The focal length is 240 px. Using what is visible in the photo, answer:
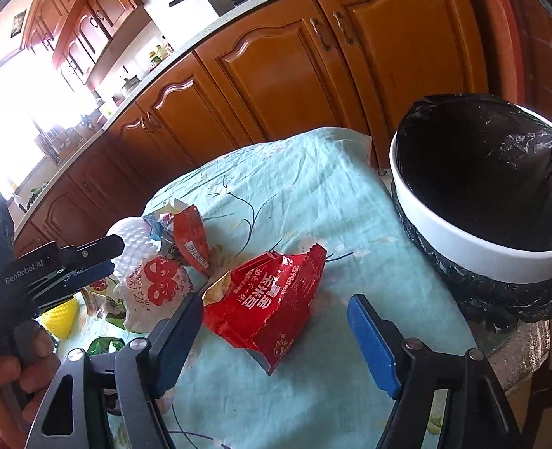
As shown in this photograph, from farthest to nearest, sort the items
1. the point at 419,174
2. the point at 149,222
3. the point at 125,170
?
1. the point at 125,170
2. the point at 149,222
3. the point at 419,174

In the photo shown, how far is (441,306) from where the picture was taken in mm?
108

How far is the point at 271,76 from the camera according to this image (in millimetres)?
679

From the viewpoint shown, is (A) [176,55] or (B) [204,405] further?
(A) [176,55]

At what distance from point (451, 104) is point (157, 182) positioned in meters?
1.510

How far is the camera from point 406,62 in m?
0.495

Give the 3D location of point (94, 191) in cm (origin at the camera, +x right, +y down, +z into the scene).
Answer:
(-107.1, -20.6, 110.7)

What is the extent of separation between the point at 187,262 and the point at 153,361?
0.148m

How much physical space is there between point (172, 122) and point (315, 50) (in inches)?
27.73

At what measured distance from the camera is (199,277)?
20.1 cm

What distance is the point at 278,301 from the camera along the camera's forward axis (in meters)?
0.131

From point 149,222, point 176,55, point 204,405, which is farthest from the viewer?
point 176,55

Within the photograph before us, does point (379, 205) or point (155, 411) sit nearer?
point (155, 411)

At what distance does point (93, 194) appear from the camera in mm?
1104

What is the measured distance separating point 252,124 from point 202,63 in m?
0.312

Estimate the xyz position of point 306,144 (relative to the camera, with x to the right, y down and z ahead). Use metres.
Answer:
(0.040, -0.105, 0.302)

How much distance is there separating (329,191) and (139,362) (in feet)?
0.664

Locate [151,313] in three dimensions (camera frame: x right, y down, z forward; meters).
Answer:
(-0.101, 0.071, 0.166)

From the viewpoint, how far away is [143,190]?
1391 mm

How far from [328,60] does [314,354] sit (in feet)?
2.425

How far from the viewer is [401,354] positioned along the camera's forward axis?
0.065m

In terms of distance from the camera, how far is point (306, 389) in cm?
11.2

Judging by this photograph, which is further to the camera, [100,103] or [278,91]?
[100,103]
